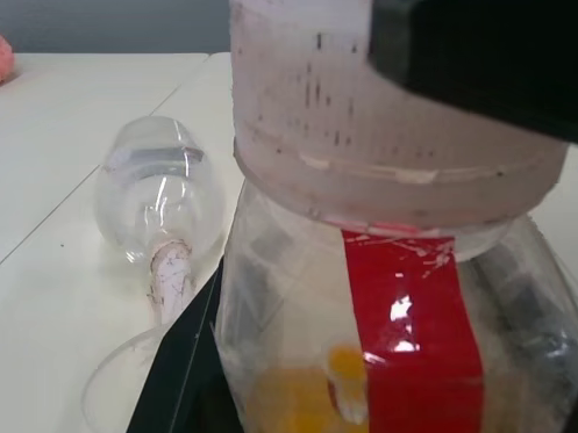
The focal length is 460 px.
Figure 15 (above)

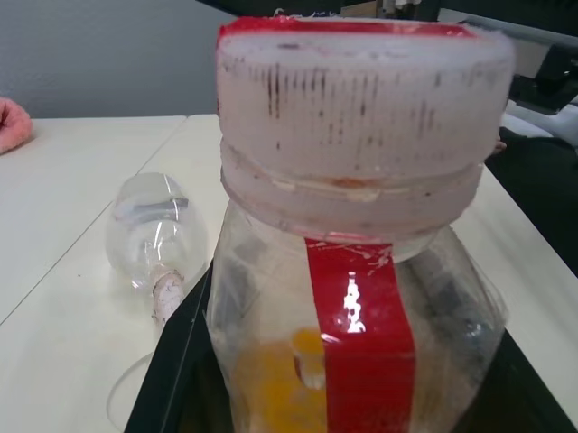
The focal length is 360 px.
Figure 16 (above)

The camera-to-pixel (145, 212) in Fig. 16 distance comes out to 23 cm.
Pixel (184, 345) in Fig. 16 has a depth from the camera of 6 cm.
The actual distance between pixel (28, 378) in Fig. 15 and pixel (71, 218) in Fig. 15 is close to 12 cm.
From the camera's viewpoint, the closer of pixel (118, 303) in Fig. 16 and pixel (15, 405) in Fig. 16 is pixel (15, 405) in Fig. 16.
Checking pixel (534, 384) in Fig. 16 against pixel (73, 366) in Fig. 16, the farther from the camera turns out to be pixel (73, 366) in Fig. 16.
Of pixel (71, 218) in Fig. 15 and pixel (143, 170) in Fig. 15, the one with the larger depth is pixel (71, 218) in Fig. 15.
